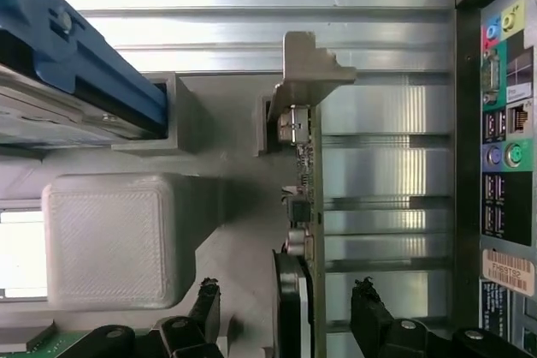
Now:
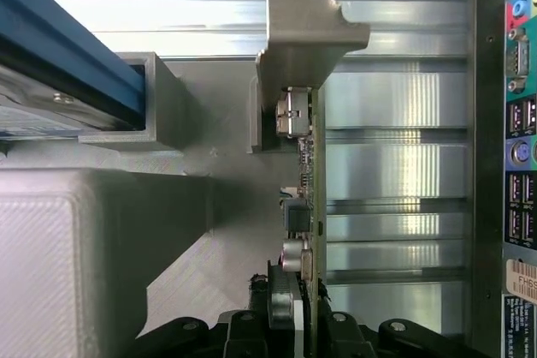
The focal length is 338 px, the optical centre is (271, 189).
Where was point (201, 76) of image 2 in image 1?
[214, 89]
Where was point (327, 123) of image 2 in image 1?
[323, 130]
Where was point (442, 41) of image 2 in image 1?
[428, 57]
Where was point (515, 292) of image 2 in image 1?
[490, 278]
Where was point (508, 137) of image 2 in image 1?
[484, 142]
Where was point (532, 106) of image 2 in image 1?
[502, 116]
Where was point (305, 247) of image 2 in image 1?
[307, 234]
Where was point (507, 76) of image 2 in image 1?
[483, 90]
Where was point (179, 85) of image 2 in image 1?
[192, 98]
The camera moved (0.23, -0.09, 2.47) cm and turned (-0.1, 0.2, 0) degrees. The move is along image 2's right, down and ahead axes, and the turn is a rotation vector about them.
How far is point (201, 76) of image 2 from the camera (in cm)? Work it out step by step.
Same point in image 1: (214, 89)
Lens distortion: small
Corrected for the turn = (214, 89) rotated by (0.1, -0.2, 0) degrees = (213, 88)
Parallax in x = 213 - 201 = 12 px
Pixels from centre = 213 - 271 = -58 px
Depth = (focal length * move right - pixels from centre * move ahead) / parallax = (338 * 0.23 - (-58) * 2.47) / 12 = (77.74 - (-143.26)) / 12 = 221 / 12 = 18.4 cm
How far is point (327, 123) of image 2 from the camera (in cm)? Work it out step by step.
Same point in image 1: (323, 130)
Lens distortion: small
Corrected for the turn = (323, 130) rotated by (0.1, -0.2, 0) degrees = (322, 129)
Parallax in y = 129 - 123 = 6 px, too small to triangulate
Depth ~ 18.9 cm
